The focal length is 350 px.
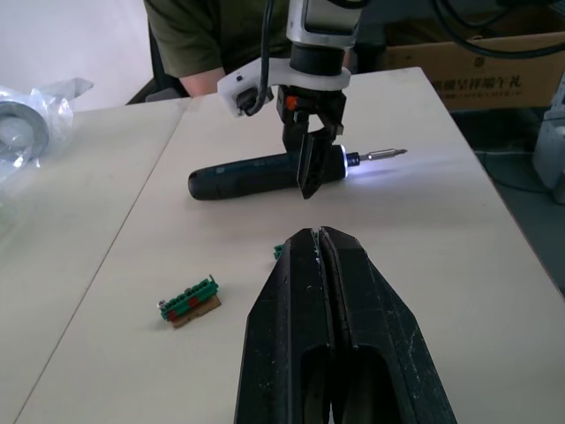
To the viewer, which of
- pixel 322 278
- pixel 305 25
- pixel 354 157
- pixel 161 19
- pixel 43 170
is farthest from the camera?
pixel 161 19

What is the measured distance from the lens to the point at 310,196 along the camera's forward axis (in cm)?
34.6

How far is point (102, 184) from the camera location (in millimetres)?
457

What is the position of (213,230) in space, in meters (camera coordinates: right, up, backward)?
(-0.073, -0.019, -0.356)

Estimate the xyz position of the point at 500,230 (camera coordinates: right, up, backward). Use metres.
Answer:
(0.188, -0.016, -0.297)

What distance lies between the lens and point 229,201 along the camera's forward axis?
15.22 inches

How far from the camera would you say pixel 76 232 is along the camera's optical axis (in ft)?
1.283

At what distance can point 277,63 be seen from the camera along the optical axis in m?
0.290

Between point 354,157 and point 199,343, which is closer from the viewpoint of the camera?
point 199,343

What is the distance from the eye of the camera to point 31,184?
496 millimetres

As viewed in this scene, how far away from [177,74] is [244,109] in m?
0.448

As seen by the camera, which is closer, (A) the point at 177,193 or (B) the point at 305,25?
(B) the point at 305,25

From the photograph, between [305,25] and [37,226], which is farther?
[37,226]

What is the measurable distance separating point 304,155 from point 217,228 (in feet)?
0.388

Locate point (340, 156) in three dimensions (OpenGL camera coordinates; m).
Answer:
(0.058, 0.057, -0.357)

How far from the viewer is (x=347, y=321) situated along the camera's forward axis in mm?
61

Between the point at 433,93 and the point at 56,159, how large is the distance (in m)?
0.583

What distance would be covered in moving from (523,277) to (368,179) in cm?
16.7

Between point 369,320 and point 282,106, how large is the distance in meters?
0.274

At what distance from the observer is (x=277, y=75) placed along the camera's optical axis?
288 mm

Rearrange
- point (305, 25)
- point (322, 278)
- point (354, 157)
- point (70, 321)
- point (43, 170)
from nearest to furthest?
point (322, 278) < point (305, 25) < point (70, 321) < point (354, 157) < point (43, 170)

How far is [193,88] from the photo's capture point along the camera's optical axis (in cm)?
69.1

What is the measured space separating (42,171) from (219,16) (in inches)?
17.74
